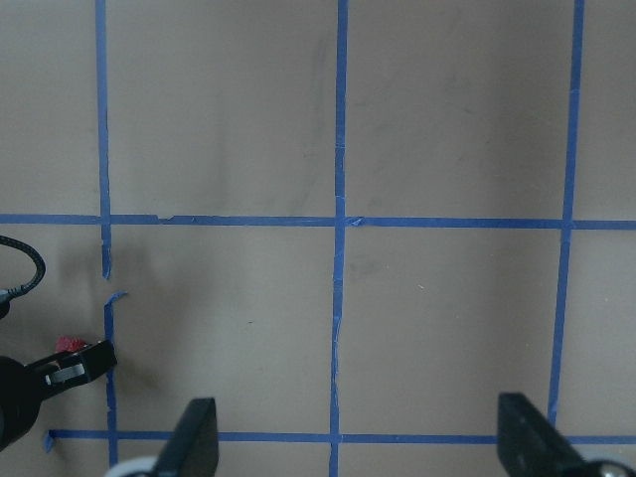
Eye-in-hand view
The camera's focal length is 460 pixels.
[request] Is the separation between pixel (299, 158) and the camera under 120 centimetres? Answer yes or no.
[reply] yes
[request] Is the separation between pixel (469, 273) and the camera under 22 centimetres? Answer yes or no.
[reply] no
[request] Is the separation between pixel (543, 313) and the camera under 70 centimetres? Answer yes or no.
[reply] yes
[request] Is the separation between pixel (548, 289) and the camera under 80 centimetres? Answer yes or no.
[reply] yes
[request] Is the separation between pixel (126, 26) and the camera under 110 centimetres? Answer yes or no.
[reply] yes
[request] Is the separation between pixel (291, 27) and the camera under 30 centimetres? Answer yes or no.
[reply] no
